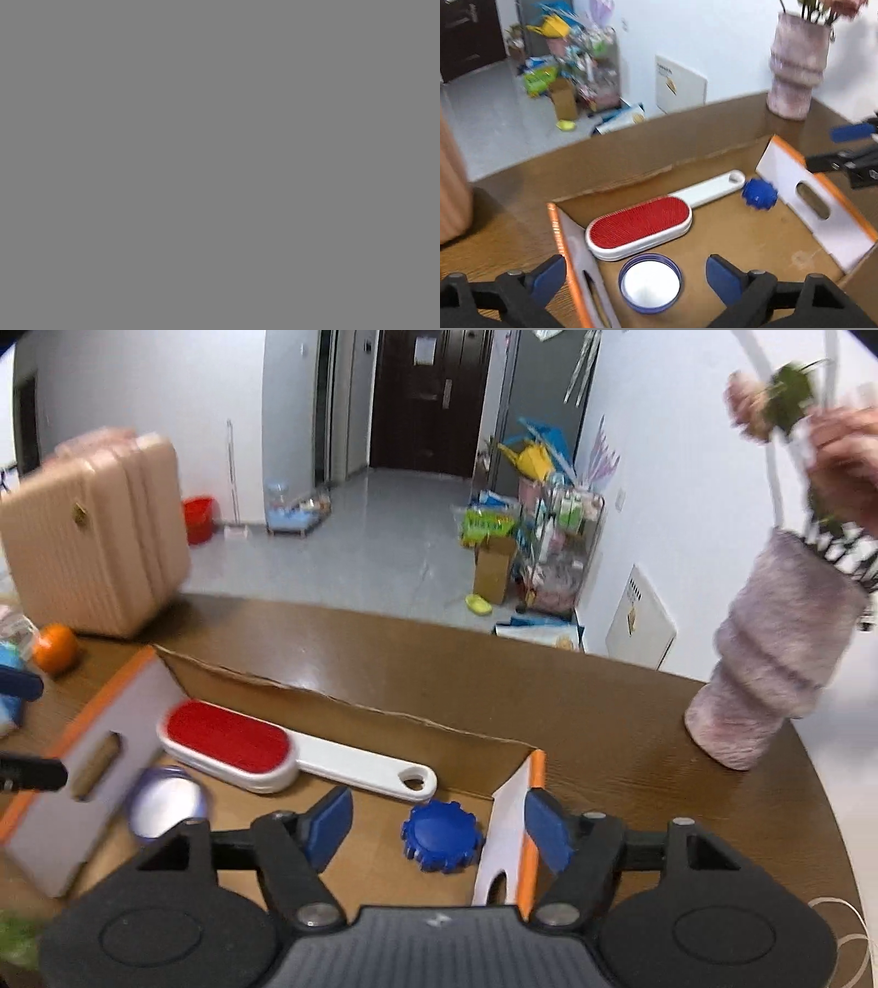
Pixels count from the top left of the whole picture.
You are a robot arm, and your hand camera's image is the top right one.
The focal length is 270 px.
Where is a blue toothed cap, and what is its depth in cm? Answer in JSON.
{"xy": [760, 193], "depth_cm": 34.7}
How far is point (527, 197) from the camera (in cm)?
38.2
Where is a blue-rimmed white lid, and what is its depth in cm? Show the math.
Position in the image: (650, 287)
Opposite edges: (622, 297), (679, 269)
Size in the image = √((679 - 622)² + (297 - 269)²) = 64 px
True size ≈ 6.8 cm
Depth = focal length · true size / size in the image = 270 · 6.8 / 64 = 28.7 cm
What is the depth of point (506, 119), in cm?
210.9
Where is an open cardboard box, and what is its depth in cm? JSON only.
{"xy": [765, 236], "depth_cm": 31.6}
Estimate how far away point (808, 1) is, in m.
0.325
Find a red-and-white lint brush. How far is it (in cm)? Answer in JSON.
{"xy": [642, 228], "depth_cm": 30.2}
